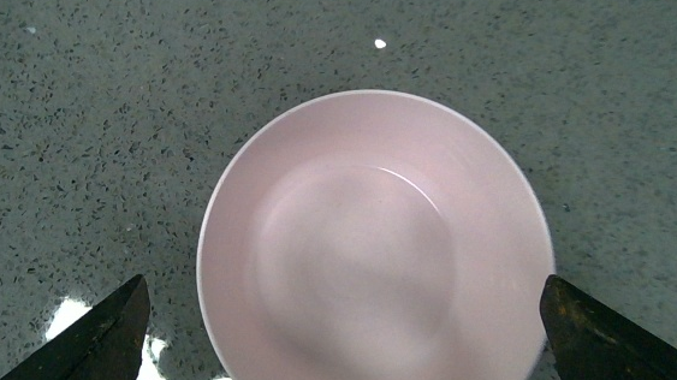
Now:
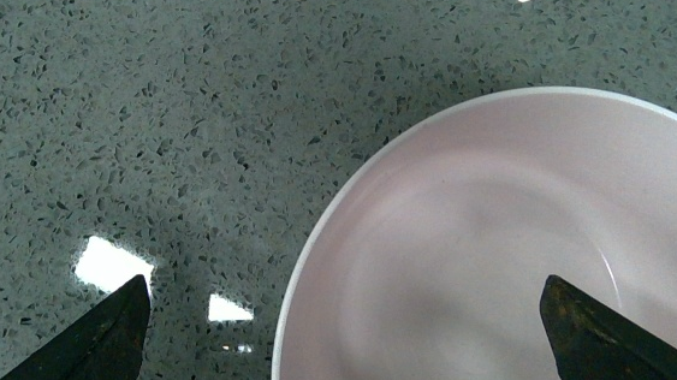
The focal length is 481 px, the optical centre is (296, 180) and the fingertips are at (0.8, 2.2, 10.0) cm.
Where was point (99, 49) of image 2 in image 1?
[89, 82]
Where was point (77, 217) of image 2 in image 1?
[71, 196]
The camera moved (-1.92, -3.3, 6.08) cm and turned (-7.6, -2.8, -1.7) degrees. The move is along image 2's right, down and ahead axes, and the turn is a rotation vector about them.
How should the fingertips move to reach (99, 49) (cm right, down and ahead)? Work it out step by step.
In image 1: (89, 82)
Lens distortion: small
Without the rotation = (89, 82) rotated by (7.6, 2.8, 1.7) degrees = (113, 10)
Shift in y = 10 - 49 = -39 px
Pixels from centre = 10 - 180 = -170 px
Depth = (focal length · move down - pixels from centre · move ahead) / shift = (481 · (-3.3) - (-170) · 6.08) / (-39) = (-1587.3 - (-1033.6)) / (-39) = -553.7 / (-39) = 14.2 cm
Right of the camera = (x - centre x) · depth / focal length = (99 - 296) · 14.2 / 481 = -5.8 cm
Down from the camera = (y - centre y) · depth / focal length = (49 - 180) · 14.2 / 481 = -3.9 cm
From the fingertips = (right, down, depth) - fingertips = (-5.8, -3.9, 14.2) - (0.8, 2.2, 10.0) = (-6.6, -6.1, 4.2) cm
If I closed now, would that point be between the fingertips? no
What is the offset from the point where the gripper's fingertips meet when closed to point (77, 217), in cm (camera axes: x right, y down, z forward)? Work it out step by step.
In image 1: (71, 196)
Lens distortion: small
Without the rotation = (71, 196) rotated by (7.6, 2.8, 1.7) degrees = (99, 126)
Shift in y = 126 - 217 = -91 px
Pixels from centre = 126 - 180 = -54 px
Depth = (focal length · move down - pixels from centre · move ahead) / shift = (481 · (-3.3) - (-54) · 6.08) / (-91) = (-1587.3 - (-328.32)) / (-91) = -1258.98 / (-91) = 13.8 cm
Right of the camera = (x - centre x) · depth / focal length = (77 - 296) · 13.8 / 481 = -6.3 cm
Down from the camera = (y - centre y) · depth / focal length = (217 - 180) · 13.8 / 481 = 1.1 cm
From the fingertips = (right, down, depth) - fingertips = (-6.3, 1.1, 13.8) - (0.8, 2.2, 10.0) = (-7.1, -1.1, 3.8) cm
If I closed now, would that point be between the fingertips? no
